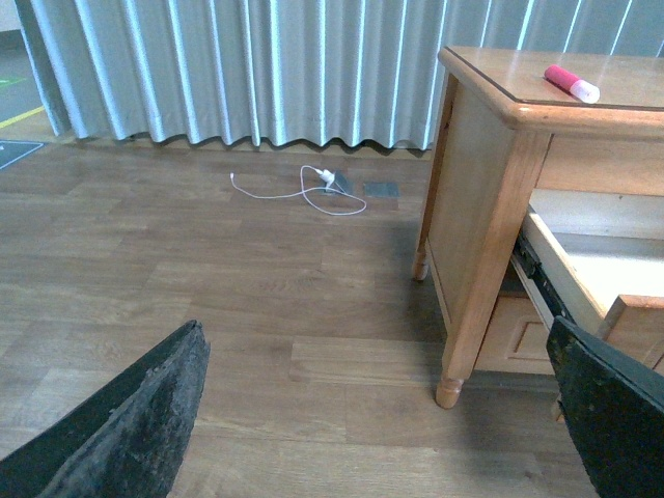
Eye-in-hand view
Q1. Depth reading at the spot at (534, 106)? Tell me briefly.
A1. Maybe 1.3ft.

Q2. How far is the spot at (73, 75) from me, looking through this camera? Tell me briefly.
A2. Roughly 5.1ft.

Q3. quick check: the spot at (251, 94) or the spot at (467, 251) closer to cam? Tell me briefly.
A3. The spot at (467, 251) is closest.

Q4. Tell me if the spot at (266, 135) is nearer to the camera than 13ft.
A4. yes

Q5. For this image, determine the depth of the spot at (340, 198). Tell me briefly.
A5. That's 4.4ft.

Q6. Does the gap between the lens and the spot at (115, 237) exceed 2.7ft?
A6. yes

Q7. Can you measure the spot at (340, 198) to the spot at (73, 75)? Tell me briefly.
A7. Around 3.7ft, point to point.

